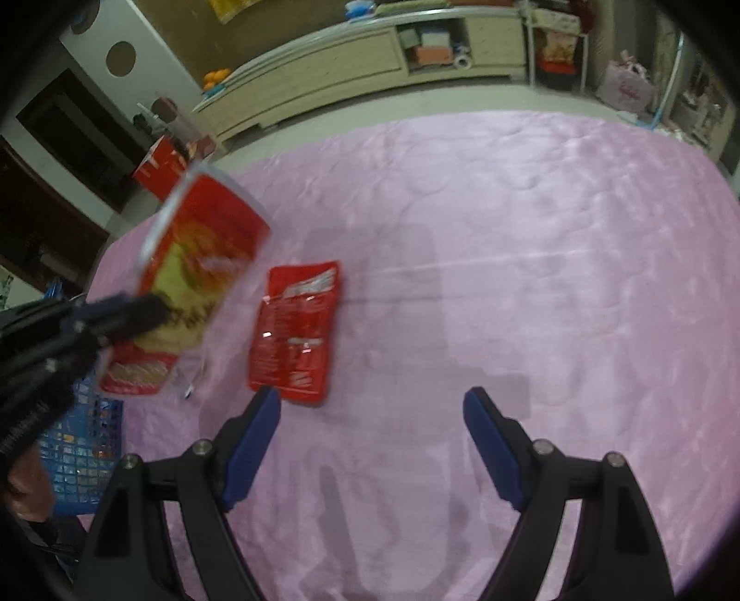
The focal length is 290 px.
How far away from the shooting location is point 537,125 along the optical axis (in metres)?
0.208

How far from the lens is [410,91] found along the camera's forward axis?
1020mm

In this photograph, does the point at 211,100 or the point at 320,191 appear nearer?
the point at 320,191

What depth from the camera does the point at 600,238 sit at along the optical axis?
15.5 centimetres

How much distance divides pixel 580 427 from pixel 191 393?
30.0 centimetres

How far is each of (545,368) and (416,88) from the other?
1412mm

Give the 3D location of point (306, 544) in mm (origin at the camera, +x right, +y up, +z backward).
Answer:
(-43, -155, -140)

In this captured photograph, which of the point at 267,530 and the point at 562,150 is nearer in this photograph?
the point at 267,530

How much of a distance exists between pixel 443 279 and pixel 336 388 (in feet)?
0.323

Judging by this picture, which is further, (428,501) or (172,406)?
(172,406)

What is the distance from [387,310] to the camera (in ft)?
0.610

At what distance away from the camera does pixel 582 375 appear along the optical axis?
0.133 meters

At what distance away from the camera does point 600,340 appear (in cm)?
13.5

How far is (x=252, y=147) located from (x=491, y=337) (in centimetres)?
156.2

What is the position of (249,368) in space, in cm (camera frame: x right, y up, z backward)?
(-8.7, -3.8, -18.6)

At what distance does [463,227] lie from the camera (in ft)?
0.629

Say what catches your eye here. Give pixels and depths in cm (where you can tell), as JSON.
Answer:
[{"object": "red-and-yellow snack pouch", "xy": [194, 273]}, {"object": "pink bed cover", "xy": [509, 241], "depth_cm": 17.7}, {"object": "smaller red packet", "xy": [296, 331], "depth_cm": 18.6}]

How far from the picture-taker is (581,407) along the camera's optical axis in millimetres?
126
